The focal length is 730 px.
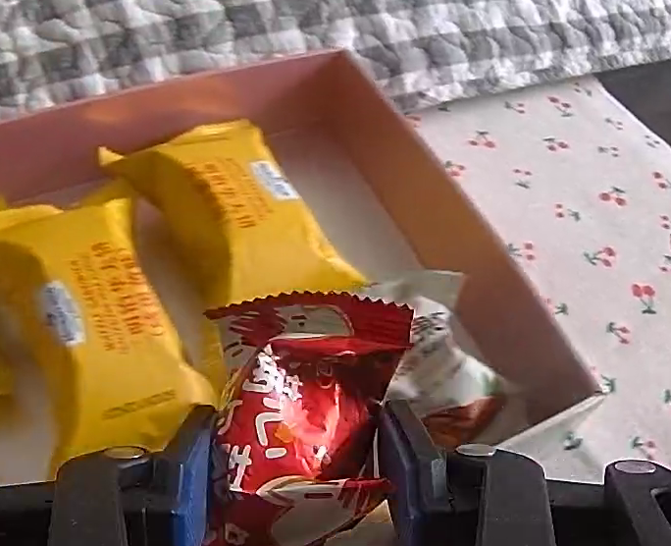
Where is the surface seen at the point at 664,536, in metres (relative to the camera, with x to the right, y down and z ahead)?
(0.038, 0.030, 0.074)

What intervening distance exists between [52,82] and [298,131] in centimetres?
11.9

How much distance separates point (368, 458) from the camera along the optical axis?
133mm

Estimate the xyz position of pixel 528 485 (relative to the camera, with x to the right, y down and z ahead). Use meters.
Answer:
(0.025, 0.028, 0.091)

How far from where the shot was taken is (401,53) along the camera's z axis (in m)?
0.365

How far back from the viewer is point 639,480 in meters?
0.090

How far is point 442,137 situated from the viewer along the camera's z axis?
377 millimetres

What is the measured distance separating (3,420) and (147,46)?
0.596ft

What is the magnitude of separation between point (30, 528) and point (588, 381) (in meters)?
0.193

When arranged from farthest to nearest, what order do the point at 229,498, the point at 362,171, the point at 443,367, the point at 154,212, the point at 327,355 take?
the point at 362,171 → the point at 154,212 → the point at 443,367 → the point at 327,355 → the point at 229,498

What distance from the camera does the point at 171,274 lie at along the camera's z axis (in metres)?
0.280

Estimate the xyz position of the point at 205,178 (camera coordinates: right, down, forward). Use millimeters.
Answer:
(-47, -34, 261)

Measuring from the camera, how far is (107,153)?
0.287m

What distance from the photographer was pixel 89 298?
0.221m

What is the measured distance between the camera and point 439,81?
375mm

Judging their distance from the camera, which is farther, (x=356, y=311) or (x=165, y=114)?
(x=165, y=114)

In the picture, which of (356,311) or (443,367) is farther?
(443,367)

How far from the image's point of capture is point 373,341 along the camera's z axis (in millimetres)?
144

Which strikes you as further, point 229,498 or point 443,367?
point 443,367

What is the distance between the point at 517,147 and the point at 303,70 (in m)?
0.127

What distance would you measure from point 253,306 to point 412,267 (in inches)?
6.59

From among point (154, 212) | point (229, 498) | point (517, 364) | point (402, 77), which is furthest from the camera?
point (402, 77)

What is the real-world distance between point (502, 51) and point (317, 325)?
0.298 m
